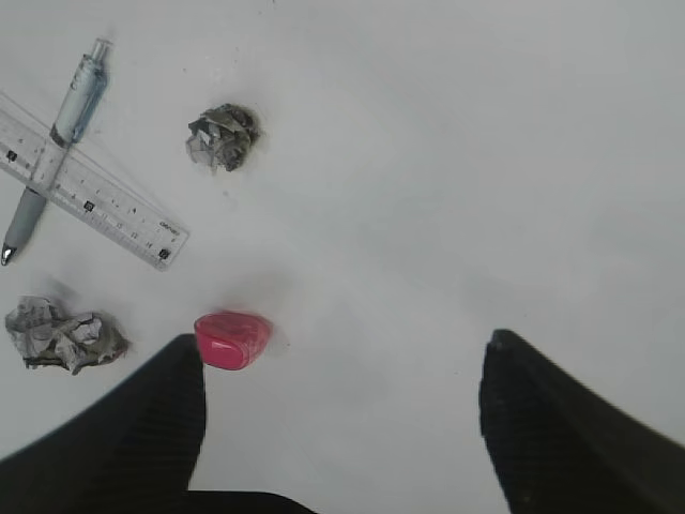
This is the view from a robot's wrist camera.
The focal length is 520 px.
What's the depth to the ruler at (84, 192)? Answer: 311 millimetres
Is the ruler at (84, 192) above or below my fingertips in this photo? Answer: Above
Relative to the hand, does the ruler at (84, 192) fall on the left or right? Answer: Left
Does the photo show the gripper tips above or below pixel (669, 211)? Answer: Below
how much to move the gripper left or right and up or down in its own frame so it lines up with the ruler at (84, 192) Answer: Left: 146 millimetres, down: 31 millimetres
